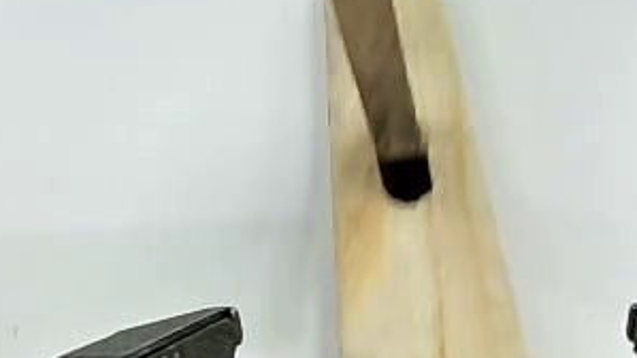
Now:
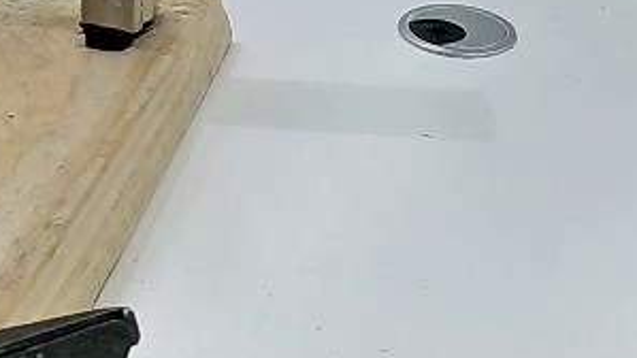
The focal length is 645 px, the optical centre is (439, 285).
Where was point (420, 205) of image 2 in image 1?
[97, 56]
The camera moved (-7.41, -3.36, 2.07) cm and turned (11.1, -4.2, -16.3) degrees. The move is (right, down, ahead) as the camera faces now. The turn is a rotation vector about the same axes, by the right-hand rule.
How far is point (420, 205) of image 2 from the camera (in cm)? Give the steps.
Same point in image 1: (97, 56)
Lens distortion: small
With the camera's turn undone = (97, 56) rotated by (-11.1, 4.2, 16.3) degrees = (226, 121)
Parallax in x = 226 − 420 = -194 px
Pixels from centre = 226 − 439 = -213 px
Depth = (focal length × move right − pixels from centre × move ahead) / parallax = (645 × (-7.41) − (-213) × 2.07) / (-194) = (-4779.45 − (-440.91)) / (-194) = -4338.54 / (-194) = 22.4 cm
